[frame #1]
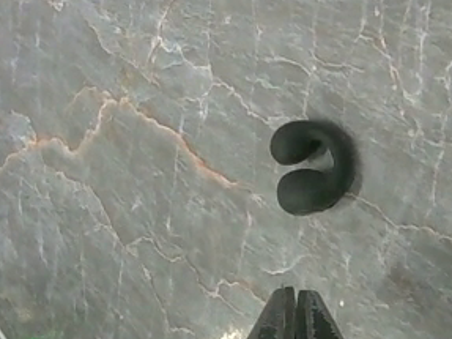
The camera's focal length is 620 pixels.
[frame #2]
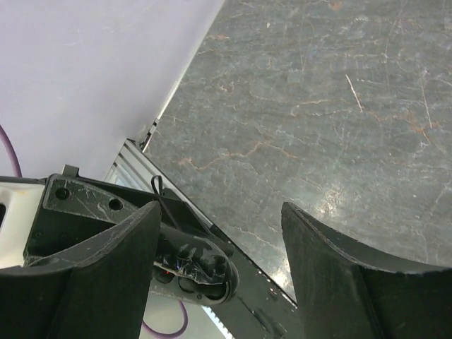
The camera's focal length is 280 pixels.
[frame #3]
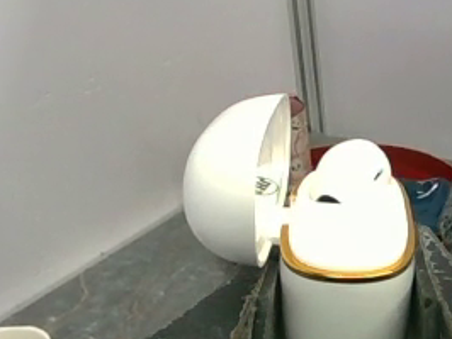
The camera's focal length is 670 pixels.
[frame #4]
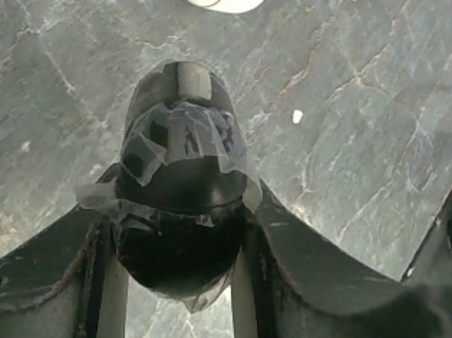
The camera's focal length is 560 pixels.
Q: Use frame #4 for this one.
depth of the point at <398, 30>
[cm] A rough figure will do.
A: ~33 cm
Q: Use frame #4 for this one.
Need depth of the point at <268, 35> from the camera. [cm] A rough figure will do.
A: ~24 cm
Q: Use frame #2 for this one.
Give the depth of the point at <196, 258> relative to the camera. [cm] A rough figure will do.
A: ~15 cm
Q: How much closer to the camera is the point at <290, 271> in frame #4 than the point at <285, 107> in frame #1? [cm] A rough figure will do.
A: 10 cm
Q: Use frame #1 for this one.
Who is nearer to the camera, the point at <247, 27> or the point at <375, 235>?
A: the point at <375, 235>
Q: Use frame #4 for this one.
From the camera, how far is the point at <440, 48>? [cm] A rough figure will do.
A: ~37 cm
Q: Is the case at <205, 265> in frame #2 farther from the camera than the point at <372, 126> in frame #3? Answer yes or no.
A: no
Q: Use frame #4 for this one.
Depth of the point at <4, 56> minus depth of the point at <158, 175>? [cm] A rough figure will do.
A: ~5 cm
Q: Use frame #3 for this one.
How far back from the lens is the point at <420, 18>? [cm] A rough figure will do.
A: ~86 cm
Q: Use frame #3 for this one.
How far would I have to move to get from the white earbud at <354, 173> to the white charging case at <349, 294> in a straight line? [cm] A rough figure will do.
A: ~3 cm
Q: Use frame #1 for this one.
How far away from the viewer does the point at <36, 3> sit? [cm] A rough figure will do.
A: ~29 cm
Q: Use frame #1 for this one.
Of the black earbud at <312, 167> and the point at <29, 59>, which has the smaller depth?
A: the black earbud at <312, 167>
